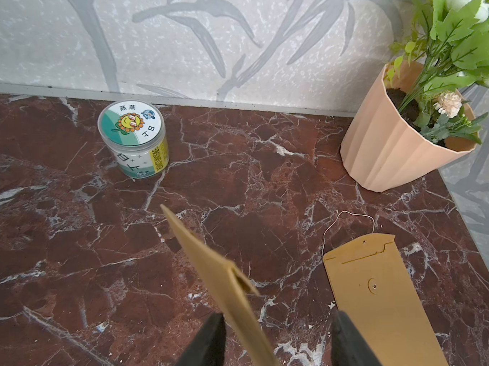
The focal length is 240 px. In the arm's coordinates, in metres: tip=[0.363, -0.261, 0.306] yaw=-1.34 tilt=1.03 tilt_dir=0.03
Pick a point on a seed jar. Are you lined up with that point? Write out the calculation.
Seed jar: at (133, 142)
Going straight down, the gripper lands at: (212, 334)
Offset right in the picture ≈ -0.143 m
Offset up in the picture ≈ 0.217 m
Picture right, in the arm's axes = (cos(yaw), sin(yaw)) = (cos(-1.34), sin(-1.34)) = (0.229, -0.973)
Picture up, in the arm's axes = (-sin(yaw), cos(yaw)) = (0.973, 0.229)
Move = offset right × picture right + offset up × picture up = -0.143 × (0.229, -0.973) + 0.217 × (0.973, 0.229) = (0.178, 0.189) m
Target = tip + move = (0.363, -0.261) + (0.178, 0.189) = (0.541, -0.072) m
Length of the move = √(0.178² + 0.189²) = 0.260 m
Lined up (within 0.02 m)? 0.260 ≥ 0.02, so no
